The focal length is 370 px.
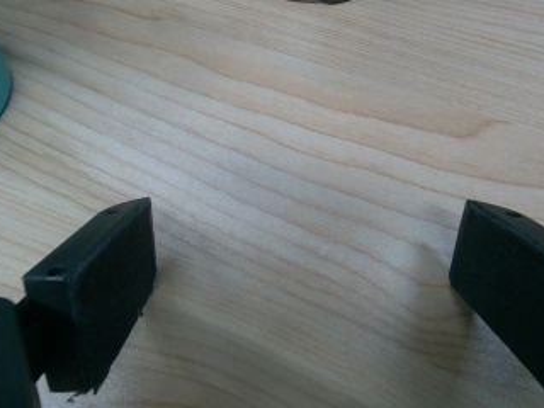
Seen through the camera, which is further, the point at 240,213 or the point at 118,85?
the point at 118,85

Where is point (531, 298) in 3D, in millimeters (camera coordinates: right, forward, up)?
(47, 67, -17)

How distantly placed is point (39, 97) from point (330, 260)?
0.117 m

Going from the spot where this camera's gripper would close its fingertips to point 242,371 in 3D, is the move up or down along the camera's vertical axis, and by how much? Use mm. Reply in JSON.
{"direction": "down", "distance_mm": 35}

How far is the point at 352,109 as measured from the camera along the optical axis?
0.422 feet

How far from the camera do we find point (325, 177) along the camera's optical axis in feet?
0.382

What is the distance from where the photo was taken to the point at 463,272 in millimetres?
88

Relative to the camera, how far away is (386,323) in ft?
0.316

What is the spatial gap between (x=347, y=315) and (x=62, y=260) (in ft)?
0.226

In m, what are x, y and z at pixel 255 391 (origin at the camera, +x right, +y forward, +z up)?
(-0.004, 0.089, -0.045)

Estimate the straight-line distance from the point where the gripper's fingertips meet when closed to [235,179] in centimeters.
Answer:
2.4

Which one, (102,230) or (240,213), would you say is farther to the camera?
(240,213)

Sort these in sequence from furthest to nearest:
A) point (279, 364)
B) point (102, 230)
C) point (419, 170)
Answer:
point (419, 170)
point (279, 364)
point (102, 230)

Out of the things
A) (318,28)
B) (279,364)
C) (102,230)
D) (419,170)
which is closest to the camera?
(102,230)

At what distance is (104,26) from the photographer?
14.8 cm

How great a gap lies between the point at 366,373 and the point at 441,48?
121 mm

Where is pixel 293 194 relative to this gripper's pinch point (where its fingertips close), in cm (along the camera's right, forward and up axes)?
(-0.1, 0.1, 0.9)

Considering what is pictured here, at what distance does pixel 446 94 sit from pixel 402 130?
2.4cm

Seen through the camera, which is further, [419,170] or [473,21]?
[473,21]

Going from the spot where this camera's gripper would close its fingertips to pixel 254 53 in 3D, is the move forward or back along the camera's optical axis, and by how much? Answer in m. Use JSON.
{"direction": "forward", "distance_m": 0.029}

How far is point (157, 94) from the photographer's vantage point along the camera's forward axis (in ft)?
0.432

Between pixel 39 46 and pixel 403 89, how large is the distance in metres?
0.141

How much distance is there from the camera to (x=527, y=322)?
2.69 inches

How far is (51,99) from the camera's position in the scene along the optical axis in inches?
5.16

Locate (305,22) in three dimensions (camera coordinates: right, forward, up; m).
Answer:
(0.013, 0.149, 0.073)

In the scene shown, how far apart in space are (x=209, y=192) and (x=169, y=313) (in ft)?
0.123

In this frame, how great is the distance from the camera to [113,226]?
0.237ft
